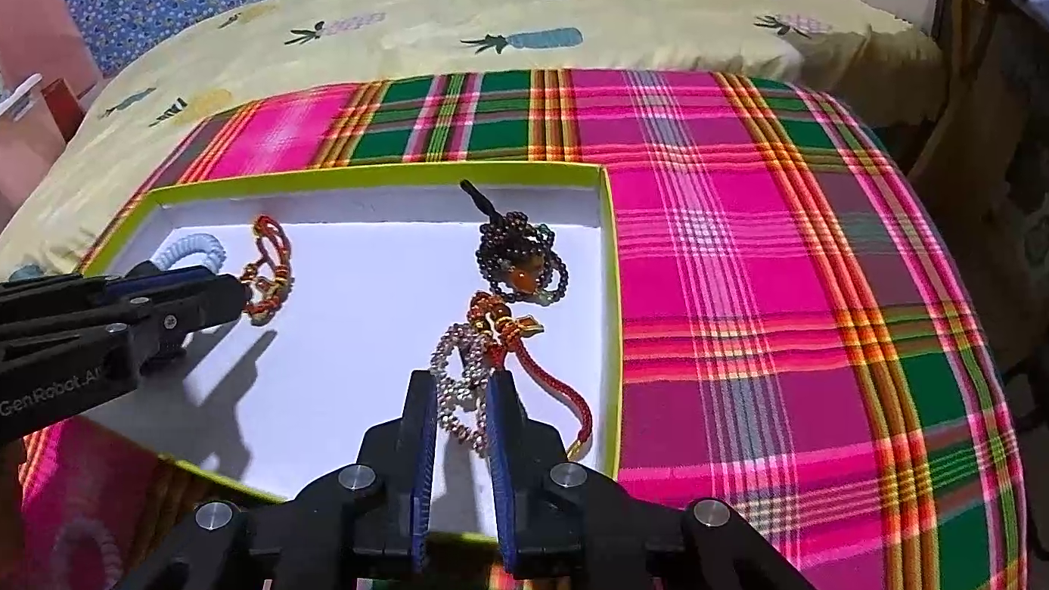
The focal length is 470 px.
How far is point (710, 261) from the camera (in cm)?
18.4
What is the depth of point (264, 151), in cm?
31.9
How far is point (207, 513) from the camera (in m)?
0.063
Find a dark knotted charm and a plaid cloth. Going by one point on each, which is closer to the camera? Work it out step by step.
Dark knotted charm: at (517, 262), depth ≈ 18.6 cm
Plaid cloth: at (811, 371), depth ≈ 13.8 cm
Depths: 13.8 < 18.6
Answer: plaid cloth
